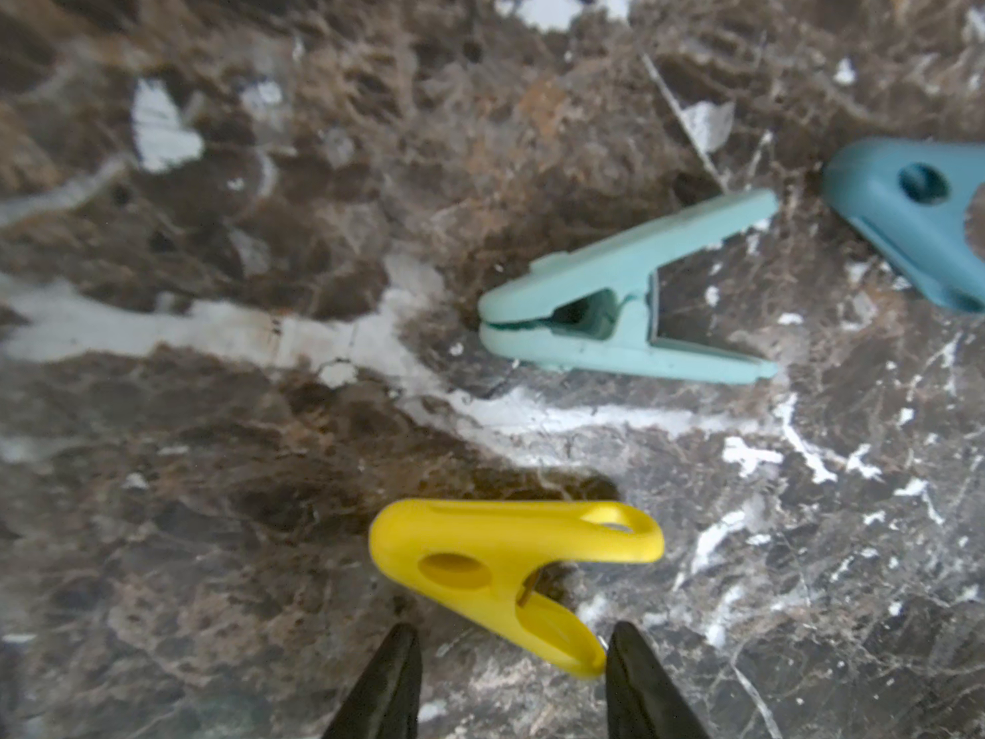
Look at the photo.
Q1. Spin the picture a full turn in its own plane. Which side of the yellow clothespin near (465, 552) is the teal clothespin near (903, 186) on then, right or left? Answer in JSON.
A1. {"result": "right"}

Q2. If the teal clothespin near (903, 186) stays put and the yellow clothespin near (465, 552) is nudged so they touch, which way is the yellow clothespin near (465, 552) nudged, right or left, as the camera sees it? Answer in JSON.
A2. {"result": "right"}

